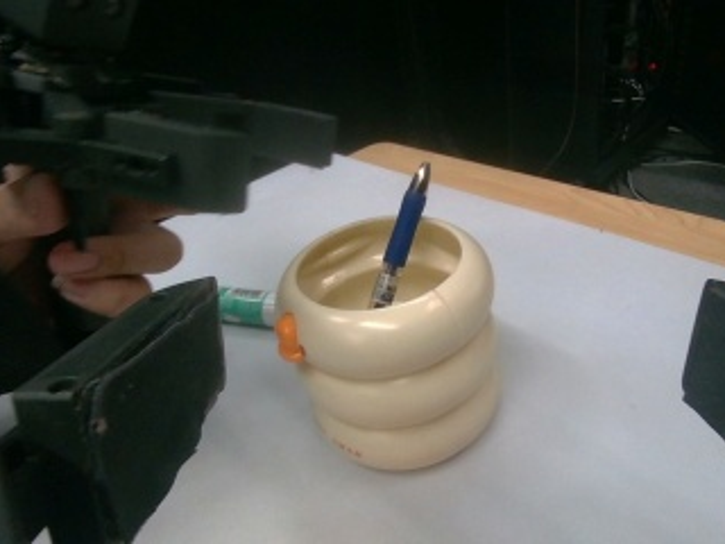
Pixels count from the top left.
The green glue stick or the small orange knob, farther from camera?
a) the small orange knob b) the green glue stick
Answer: b
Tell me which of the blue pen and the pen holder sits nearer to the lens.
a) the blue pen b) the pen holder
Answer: b
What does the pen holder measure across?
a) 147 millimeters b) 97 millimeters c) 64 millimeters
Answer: b
